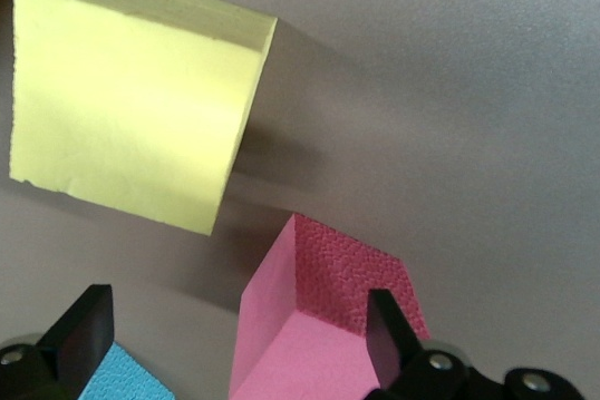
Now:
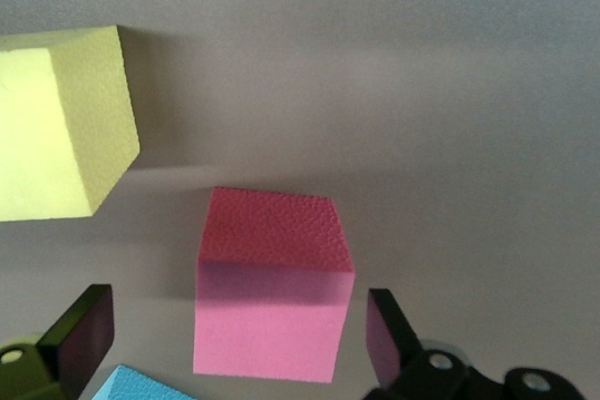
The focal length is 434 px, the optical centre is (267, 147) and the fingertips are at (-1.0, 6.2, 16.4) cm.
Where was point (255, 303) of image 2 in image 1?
[328, 362]
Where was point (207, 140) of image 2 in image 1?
[308, 165]
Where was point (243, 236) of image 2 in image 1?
[334, 291]
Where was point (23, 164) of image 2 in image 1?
[163, 160]
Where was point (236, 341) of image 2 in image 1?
[288, 390]
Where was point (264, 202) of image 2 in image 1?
[345, 248]
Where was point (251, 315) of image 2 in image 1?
[317, 373]
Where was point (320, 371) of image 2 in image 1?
out of view
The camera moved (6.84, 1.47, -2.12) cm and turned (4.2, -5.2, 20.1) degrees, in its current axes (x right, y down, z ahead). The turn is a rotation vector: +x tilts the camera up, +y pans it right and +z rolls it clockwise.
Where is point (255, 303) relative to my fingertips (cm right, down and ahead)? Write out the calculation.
Match in image 1: (328, 362)
Lens distortion: small
Without the rotation = (328, 362) rotated by (-4.2, 5.2, -20.1) degrees = (452, 365)
Shift in x = 452 - 255 = 197 px
Pixels from centre = 452 - 267 = 185 px
Depth = (focal length * move right - pixels from centre * move ahead) / shift = (434 * 6.84 - 185 * (-2.12)) / 197 = (2968.56 - (-392.2)) / 197 = 3360.76 / 197 = 17.1 cm
Right of the camera = (x - centre x) * depth / focal length = (255 - 267) * 17.1 / 434 = -0.5 cm
Down from the camera = (y - centre y) * depth / focal length = (303 - 147) * 17.1 / 434 = 6.1 cm
Offset = (right, down, depth) - fingertips = (-0.5, 6.1, 17.1) - (-1.0, 6.2, 16.4) = (0.5, -0.1, 0.7) cm
Would closing now pinch that exact spot? maybe
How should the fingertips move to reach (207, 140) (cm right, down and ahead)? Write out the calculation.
Match in image 1: (308, 165)
Lens distortion: small
Without the rotation = (308, 165) rotated by (-4.2, 5.2, -20.1) degrees = (357, 174)
Shift in x = 357 - 207 = 150 px
Pixels from centre = 357 - 267 = 90 px
Depth = (focal length * move right - pixels from centre * move ahead) / shift = (434 * 6.84 - 90 * (-2.12)) / 150 = (2968.56 - (-190.8)) / 150 = 3159.36 / 150 = 21.1 cm
Right of the camera = (x - centre x) * depth / focal length = (207 - 267) * 21.1 / 434 = -2.9 cm
Down from the camera = (y - centre y) * depth / focal length = (140 - 147) * 21.1 / 434 = -0.3 cm
Offset = (right, down, depth) - fingertips = (-2.9, -0.3, 21.1) - (-1.0, 6.2, 16.4) = (-1.9, -6.5, 4.7) cm
Would closing now pinch that exact spot? no
